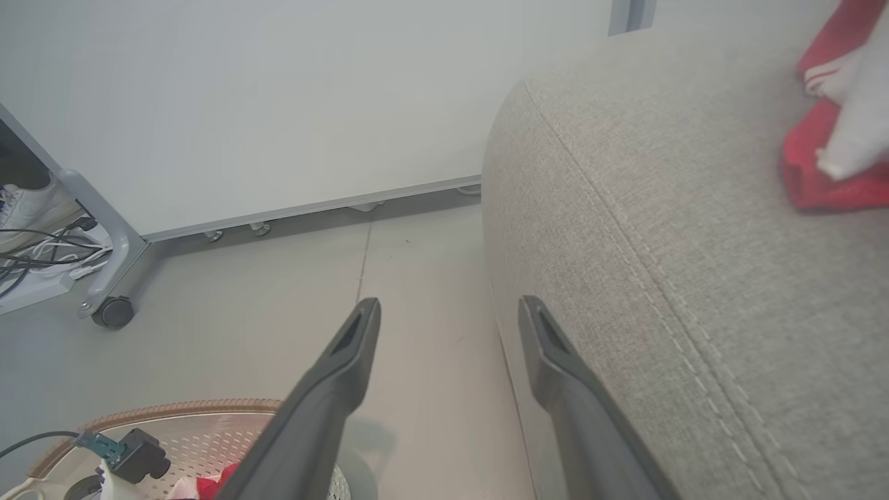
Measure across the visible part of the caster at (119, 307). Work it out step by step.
Real size ≈ 6.6 cm
Edge pixels: (103, 326), (128, 298)
Apparent size = √((128 − 103)² + (326 − 298)²) = 38 px
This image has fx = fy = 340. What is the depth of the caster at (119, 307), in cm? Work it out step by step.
Distance from the camera = focal length × real size / apparent size = 340 × 6.6 / 38 = 59.1 cm
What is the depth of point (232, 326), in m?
0.60
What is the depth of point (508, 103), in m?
0.31
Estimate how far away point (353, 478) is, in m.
0.41
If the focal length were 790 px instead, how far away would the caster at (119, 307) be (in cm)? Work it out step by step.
Distance from the camera = focal length × real size / apparent size = 790 × 6.6 / 38 = 137.2 cm
